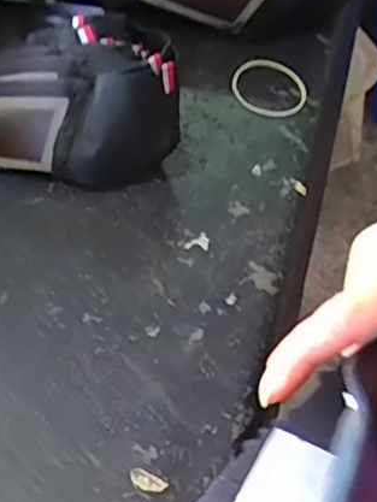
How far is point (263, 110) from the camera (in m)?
0.456
